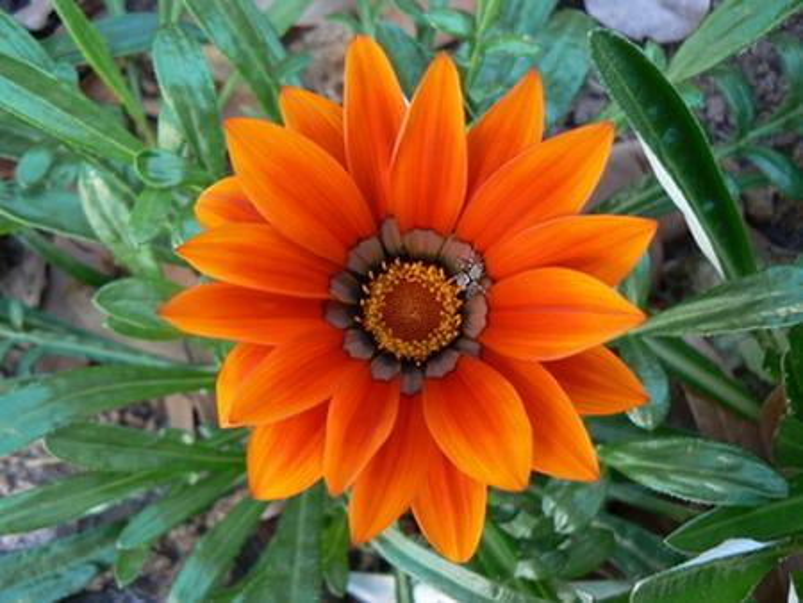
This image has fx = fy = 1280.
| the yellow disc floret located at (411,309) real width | 0.6 inches |
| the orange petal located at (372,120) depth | 7.4 inches |
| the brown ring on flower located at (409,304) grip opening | 1.0 inches |
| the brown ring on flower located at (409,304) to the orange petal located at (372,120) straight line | 1.4 inches |
